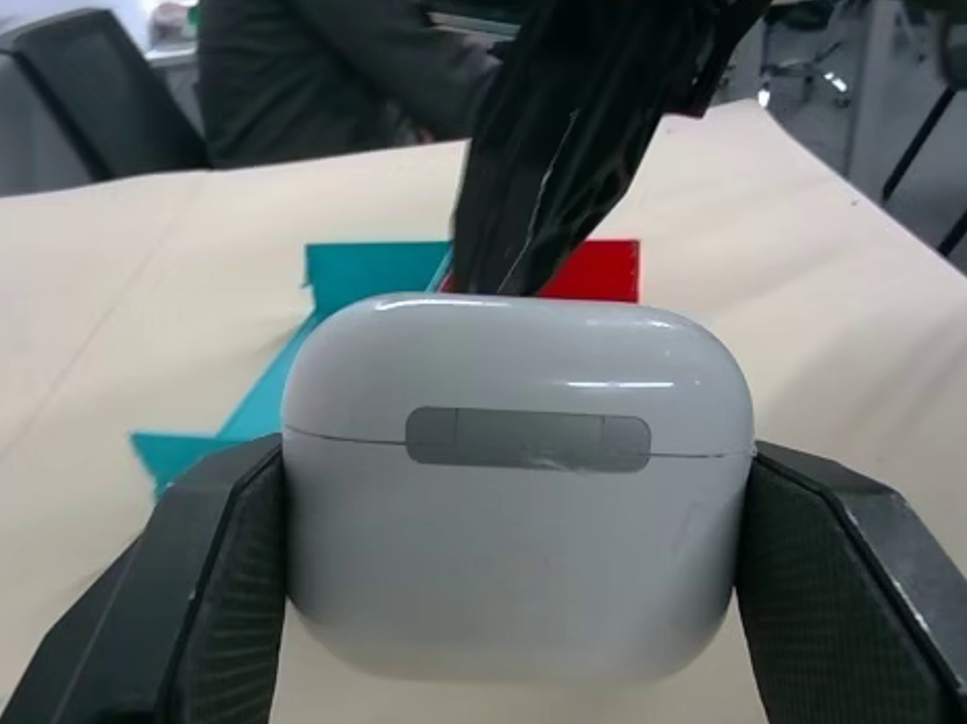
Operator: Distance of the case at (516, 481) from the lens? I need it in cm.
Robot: 8.5 cm.
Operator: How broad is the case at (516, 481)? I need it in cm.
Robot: 4.9 cm.
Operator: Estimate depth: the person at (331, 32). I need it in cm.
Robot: 90.1 cm.
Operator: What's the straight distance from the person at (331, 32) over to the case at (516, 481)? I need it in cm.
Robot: 93.1 cm.
